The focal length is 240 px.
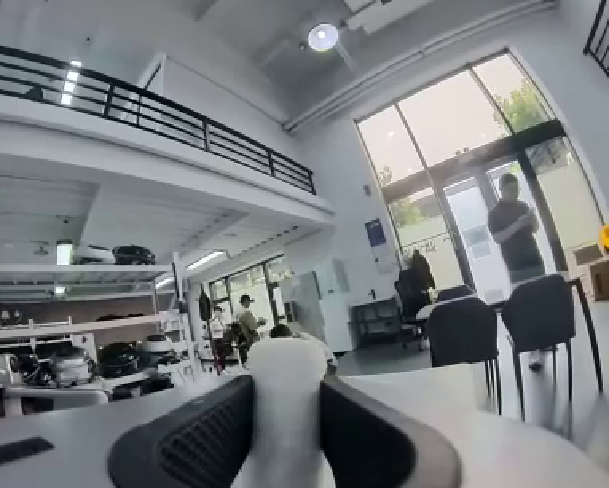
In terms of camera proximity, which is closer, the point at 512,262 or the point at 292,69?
the point at 512,262

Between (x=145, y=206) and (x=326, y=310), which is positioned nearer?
(x=145, y=206)

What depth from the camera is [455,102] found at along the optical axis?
384.1 centimetres

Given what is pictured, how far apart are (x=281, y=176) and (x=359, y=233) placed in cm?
181.8

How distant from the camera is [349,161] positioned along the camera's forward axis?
478.5 cm

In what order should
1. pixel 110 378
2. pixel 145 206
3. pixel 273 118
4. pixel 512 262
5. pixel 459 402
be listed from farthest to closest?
pixel 273 118, pixel 145 206, pixel 512 262, pixel 110 378, pixel 459 402

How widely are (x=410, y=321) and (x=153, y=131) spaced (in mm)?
4150

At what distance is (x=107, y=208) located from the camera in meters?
2.492

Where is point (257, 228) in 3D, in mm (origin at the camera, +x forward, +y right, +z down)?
(4817, -954, -313)

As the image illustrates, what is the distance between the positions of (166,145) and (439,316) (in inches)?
106.49

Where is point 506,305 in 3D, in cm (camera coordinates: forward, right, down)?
(116.6, 119.2, 34.3)

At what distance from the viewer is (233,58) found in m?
4.190

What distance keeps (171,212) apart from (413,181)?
412.8cm

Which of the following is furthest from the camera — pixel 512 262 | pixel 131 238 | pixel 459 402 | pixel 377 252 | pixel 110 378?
pixel 377 252

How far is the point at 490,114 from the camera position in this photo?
347.6 centimetres

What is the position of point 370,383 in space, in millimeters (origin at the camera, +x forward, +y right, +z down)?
(622, 196, 401)

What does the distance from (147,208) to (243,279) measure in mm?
3771

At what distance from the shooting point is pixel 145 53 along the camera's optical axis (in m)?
3.312

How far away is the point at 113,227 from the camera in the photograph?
9.682ft

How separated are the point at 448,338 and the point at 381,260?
299.9cm

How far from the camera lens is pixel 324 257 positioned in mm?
4944

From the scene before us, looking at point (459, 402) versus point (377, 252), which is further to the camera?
point (377, 252)

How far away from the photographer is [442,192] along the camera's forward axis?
12.947 ft
